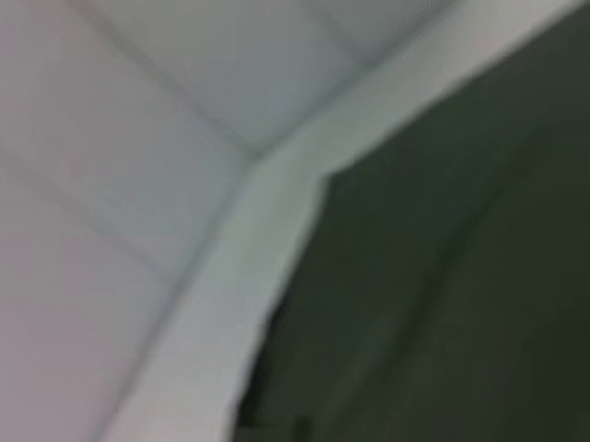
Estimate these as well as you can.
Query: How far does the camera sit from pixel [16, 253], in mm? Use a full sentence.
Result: Relative to the camera, pixel [16, 253] sits at a depth of 937 mm.
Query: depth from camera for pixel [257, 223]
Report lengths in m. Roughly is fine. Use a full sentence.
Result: Relative to the camera, pixel [257, 223] sits at a depth of 1.00 m.
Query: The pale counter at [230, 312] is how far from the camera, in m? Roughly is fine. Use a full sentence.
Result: The z-distance from the camera to the pale counter at [230, 312] is 0.81 m.
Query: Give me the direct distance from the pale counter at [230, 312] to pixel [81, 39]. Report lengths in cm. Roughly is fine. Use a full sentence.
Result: The segment joining the pale counter at [230, 312] and pixel [81, 39] has a length of 69 cm.
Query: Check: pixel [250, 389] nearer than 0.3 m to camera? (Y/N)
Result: N
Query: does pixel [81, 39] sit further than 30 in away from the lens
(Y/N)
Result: Y
